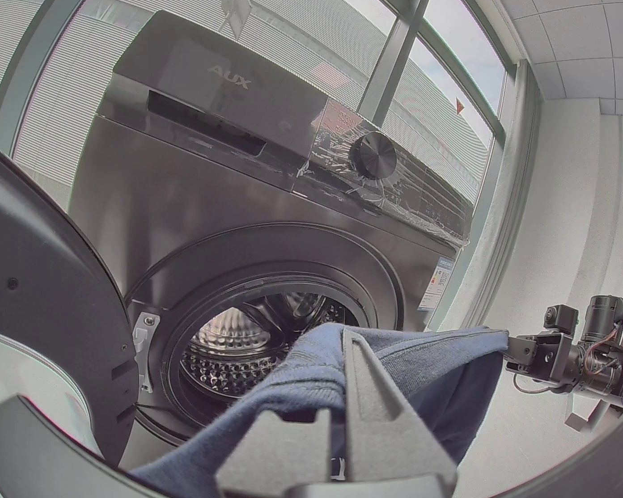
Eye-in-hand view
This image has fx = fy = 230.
Q: What distance is point (175, 174) from the camera at?
A: Around 0.20 m.
Q: What distance is point (287, 22) from the camera at?
A: Around 0.75 m.
Q: What distance is point (159, 280) from the camera at?
A: Around 0.23 m.
Q: What distance is point (445, 117) from the camera at?
A: Around 1.20 m.
Q: What distance is point (246, 55) from the camera at?
A: Around 0.18 m.
Q: What distance is point (197, 270) from the camera at?
A: Around 0.24 m.
Q: What's the camera's distance to point (133, 242)?
A: Approximately 0.20 m.
